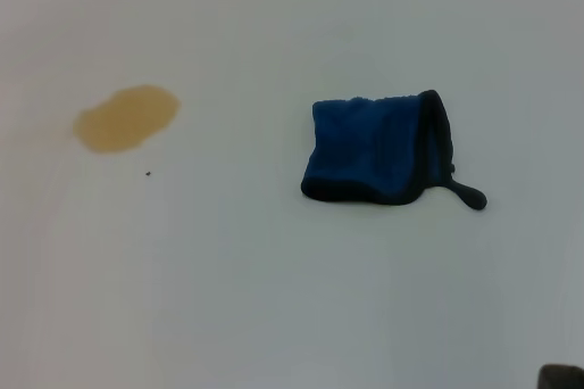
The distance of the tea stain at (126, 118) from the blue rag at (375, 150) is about 9 inches.
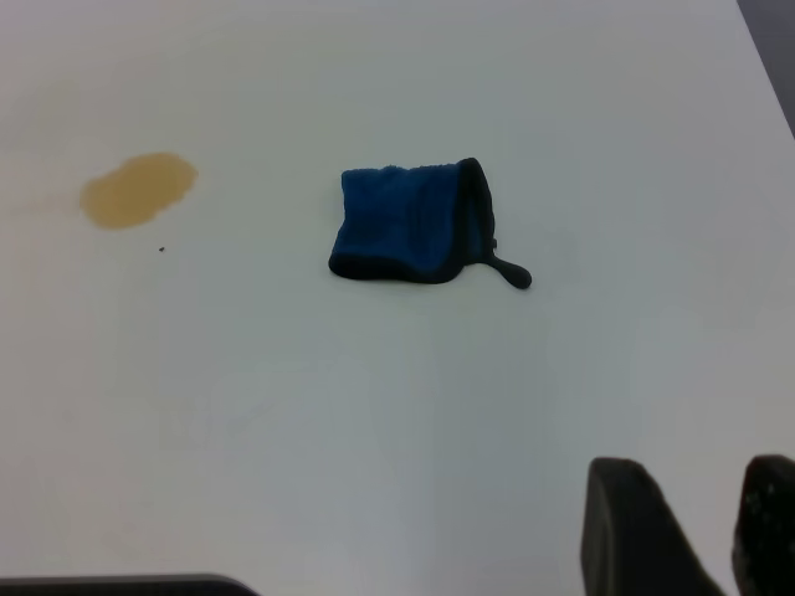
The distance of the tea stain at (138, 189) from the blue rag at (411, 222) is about 9 inches.
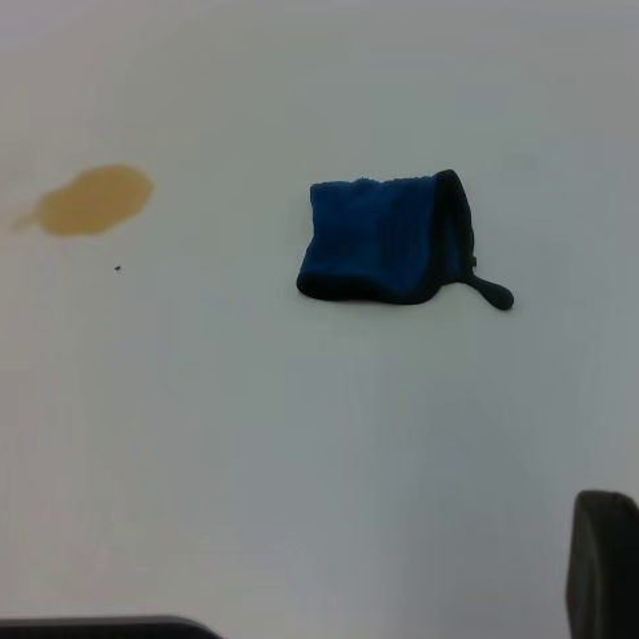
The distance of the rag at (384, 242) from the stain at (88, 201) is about 9 inches.
